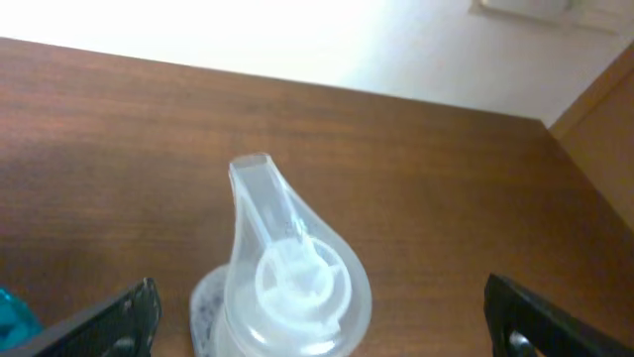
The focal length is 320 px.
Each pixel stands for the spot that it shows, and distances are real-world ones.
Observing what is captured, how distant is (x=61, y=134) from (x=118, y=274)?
0.503ft

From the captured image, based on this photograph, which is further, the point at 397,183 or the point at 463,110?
the point at 463,110

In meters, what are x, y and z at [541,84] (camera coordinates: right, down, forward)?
(0.335, -0.137, 0.469)

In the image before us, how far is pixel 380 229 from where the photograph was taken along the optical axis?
302mm

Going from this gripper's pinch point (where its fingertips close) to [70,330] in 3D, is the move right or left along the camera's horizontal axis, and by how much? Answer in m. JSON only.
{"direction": "left", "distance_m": 0.050}

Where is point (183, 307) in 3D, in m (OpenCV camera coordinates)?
(-0.089, 0.089, 0.218)

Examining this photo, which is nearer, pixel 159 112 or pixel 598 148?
pixel 159 112

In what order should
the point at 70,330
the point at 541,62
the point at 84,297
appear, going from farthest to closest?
the point at 541,62, the point at 84,297, the point at 70,330

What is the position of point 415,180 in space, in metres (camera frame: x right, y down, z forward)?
(0.113, 0.004, 0.357)

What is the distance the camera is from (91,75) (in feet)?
1.13

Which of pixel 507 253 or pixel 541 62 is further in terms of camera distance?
pixel 541 62

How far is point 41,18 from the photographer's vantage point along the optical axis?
340 mm

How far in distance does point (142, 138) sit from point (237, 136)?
9.0 centimetres

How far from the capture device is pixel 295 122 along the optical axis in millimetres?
374

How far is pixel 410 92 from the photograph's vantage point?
461 millimetres

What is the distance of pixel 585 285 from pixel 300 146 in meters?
0.32

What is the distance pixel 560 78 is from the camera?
0.46 metres

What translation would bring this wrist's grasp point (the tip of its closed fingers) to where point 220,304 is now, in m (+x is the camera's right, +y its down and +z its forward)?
(-0.065, 0.053, 0.127)

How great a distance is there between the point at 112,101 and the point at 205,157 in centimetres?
12.0

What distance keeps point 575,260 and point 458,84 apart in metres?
0.26

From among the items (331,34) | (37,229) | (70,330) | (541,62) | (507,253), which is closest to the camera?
(70,330)

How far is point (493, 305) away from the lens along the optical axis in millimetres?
85

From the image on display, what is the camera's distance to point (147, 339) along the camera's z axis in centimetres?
9.0

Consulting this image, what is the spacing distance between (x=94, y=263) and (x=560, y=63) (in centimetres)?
58.7

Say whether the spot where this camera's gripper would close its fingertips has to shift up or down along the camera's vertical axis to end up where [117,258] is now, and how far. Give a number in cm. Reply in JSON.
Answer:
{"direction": "down", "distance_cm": 2.3}

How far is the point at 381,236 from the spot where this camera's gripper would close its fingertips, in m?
0.21

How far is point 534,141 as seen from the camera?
18.79 inches
